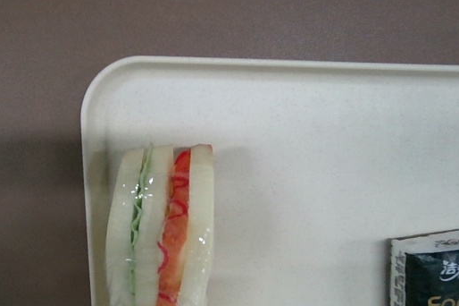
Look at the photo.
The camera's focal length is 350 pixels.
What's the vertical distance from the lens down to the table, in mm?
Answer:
roughly 209mm
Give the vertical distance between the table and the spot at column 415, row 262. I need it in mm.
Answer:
roughly 22mm
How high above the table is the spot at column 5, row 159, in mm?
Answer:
roughly 0mm
